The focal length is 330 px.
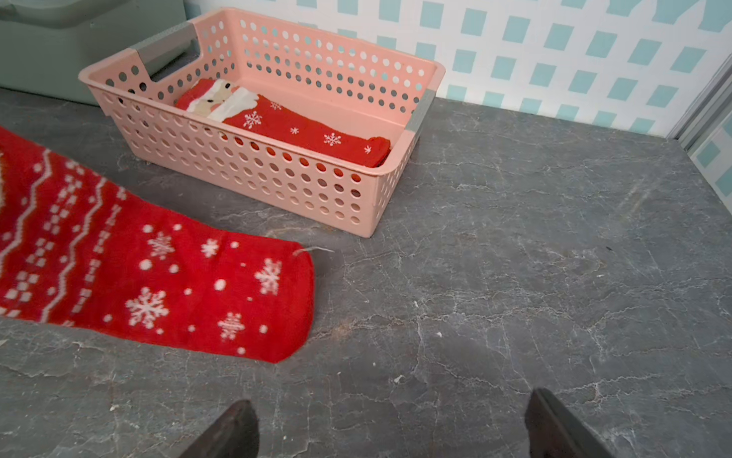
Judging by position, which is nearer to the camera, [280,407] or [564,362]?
[280,407]

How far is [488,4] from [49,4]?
0.500 metres

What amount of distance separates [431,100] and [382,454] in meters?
0.287

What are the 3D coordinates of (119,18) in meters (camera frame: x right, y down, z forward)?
(-0.282, -0.225, 0.407)

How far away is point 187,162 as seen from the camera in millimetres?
345

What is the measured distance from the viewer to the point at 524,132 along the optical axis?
18.28 inches

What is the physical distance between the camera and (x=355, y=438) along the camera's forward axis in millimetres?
214

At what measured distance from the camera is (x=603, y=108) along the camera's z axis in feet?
1.717

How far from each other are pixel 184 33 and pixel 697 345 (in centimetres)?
59.3

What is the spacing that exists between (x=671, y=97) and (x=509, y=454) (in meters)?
0.576

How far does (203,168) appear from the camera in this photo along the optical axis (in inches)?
13.42

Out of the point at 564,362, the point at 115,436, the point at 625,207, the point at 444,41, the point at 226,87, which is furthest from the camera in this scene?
the point at 444,41

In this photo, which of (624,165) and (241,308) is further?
(624,165)

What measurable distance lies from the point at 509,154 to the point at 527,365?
0.877 feet

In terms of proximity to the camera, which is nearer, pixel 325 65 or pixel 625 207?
pixel 625 207

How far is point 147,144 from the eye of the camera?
350mm

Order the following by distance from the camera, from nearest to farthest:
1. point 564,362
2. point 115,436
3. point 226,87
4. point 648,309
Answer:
point 115,436 → point 564,362 → point 648,309 → point 226,87

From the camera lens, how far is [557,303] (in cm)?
28.6

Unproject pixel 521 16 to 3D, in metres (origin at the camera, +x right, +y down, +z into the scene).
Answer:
(0.223, -0.282, 0.467)

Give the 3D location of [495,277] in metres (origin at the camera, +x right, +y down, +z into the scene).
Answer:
(0.120, 0.042, 0.301)

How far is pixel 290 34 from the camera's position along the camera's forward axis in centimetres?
43.7

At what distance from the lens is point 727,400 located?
237mm

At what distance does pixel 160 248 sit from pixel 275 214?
0.104 meters
